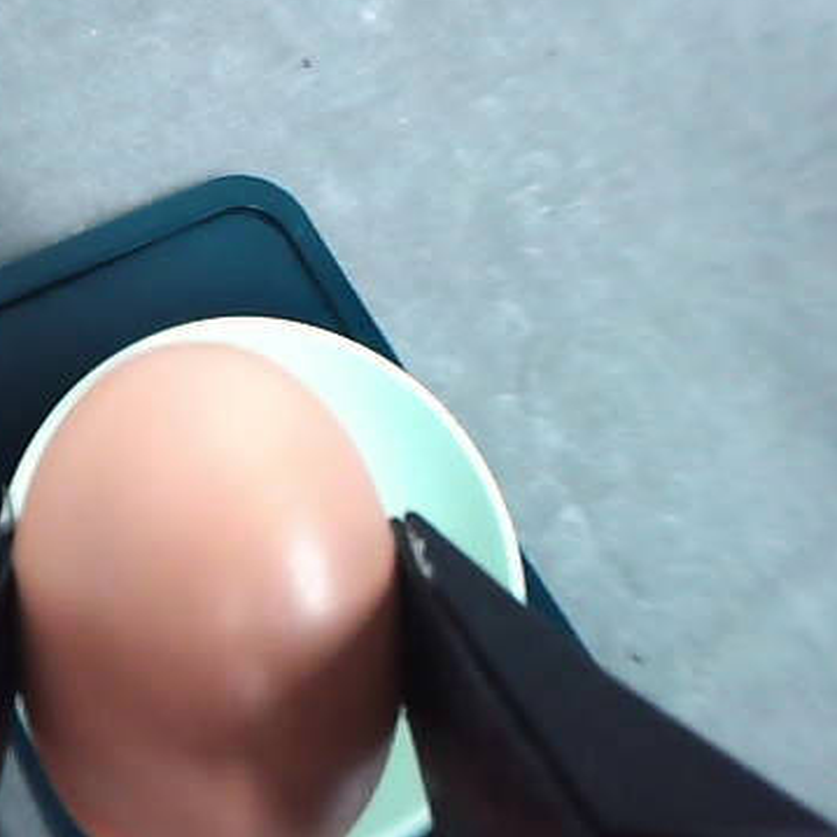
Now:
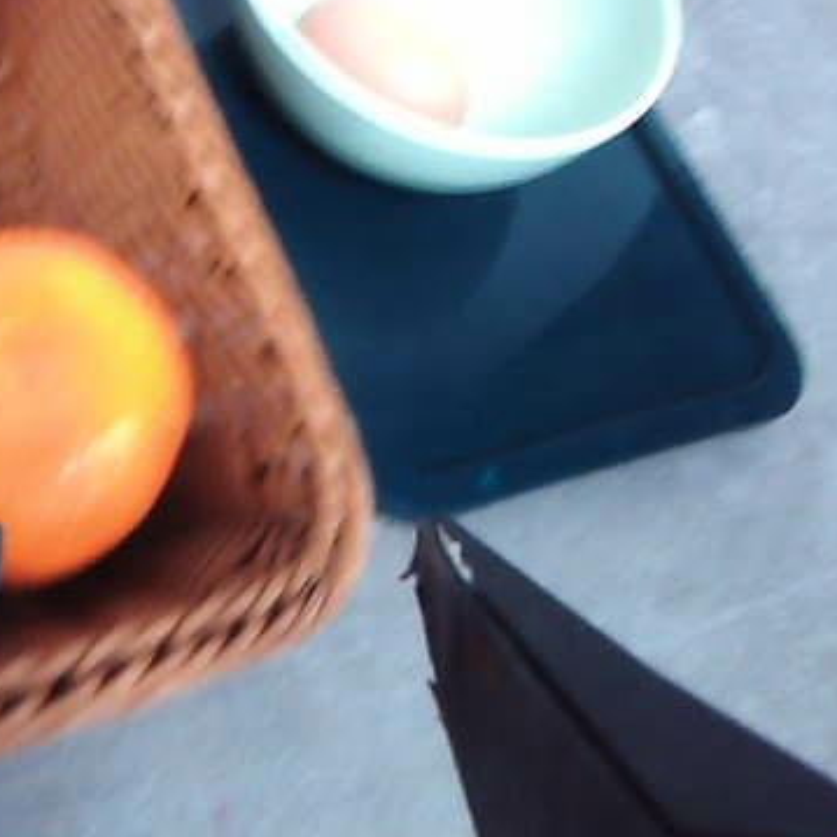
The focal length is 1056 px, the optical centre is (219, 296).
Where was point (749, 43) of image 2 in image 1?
[606, 391]
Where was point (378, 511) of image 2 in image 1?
out of view
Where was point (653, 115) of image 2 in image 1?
hidden
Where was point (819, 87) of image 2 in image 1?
[686, 427]
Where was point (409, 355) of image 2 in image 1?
out of view
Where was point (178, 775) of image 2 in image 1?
out of view
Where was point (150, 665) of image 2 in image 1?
out of view
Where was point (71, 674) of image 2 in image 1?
out of view
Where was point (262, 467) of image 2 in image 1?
out of view
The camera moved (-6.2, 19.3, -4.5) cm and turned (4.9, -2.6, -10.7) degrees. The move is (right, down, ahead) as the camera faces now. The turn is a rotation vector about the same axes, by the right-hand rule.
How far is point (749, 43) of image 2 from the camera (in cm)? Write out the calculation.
Match in image 1: (606, 391)
Lens distortion: small
Without the rotation = (606, 391) rotated by (-4.9, 2.6, 10.7) degrees = (633, 562)
Shift in y = 562 - 43 = 519 px
Pixels from centre = 562 - 296 = 266 px
Depth = (focal length × move down - pixels from centre × move ahead) / shift = (1056 × 19.3 - 266 × (-4.5)) / 519 = (20380.8 - (-1197)) / 519 = 21577.8 / 519 = 41.6 cm
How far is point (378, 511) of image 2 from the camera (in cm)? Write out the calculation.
Match in image 1: out of view, so can't triangulate
Estimated depth ≈ 28.8 cm
